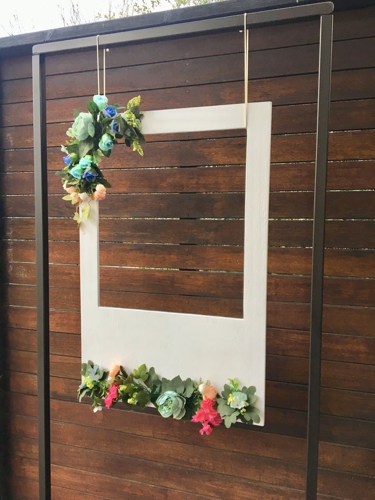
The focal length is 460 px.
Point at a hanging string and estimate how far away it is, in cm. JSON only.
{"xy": [245, 67], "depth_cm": 140.7}
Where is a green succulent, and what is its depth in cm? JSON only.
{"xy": [171, 404], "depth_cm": 154.9}
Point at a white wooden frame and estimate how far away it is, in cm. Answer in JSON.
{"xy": [184, 329], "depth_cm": 155.8}
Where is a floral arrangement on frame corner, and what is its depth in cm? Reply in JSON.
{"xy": [169, 396], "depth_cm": 154.4}
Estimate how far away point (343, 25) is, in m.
1.624
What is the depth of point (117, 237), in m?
1.898
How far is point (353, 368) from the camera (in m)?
1.714
